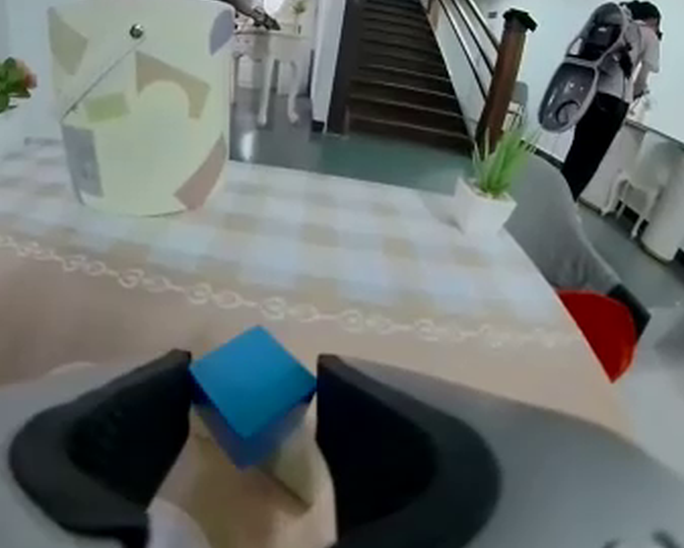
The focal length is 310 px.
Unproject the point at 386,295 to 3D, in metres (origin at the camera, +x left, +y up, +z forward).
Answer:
(-0.033, -0.016, 0.233)

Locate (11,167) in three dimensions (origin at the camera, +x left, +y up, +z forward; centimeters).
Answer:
(41.5, 11.7, 22.8)

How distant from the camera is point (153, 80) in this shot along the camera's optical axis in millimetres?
164

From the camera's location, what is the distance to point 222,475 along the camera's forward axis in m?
0.12

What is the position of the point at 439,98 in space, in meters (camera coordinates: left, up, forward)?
(-1.062, 1.690, 2.808)

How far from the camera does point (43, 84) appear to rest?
0.41 m

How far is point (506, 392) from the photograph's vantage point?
189 millimetres

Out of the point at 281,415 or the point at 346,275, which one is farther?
the point at 346,275

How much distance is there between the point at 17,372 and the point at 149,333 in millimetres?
77

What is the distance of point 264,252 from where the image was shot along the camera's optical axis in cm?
23.7

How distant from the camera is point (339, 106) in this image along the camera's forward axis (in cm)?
224.6

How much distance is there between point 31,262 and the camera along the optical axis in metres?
0.15

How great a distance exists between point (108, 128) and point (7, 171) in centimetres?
23.6

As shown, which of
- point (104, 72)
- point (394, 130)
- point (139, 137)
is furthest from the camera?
point (394, 130)

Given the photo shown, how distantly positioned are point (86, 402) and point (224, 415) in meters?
0.04

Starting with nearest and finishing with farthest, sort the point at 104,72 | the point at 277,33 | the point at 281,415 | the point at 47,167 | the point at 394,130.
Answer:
the point at 281,415 < the point at 104,72 < the point at 47,167 < the point at 277,33 < the point at 394,130

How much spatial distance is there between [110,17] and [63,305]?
203 mm

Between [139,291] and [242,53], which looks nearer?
[139,291]

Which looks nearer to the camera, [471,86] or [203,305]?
[203,305]

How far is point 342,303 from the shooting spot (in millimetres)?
216

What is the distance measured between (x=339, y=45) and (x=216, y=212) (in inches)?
92.50

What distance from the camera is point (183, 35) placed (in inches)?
6.24

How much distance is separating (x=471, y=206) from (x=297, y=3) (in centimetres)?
262.0
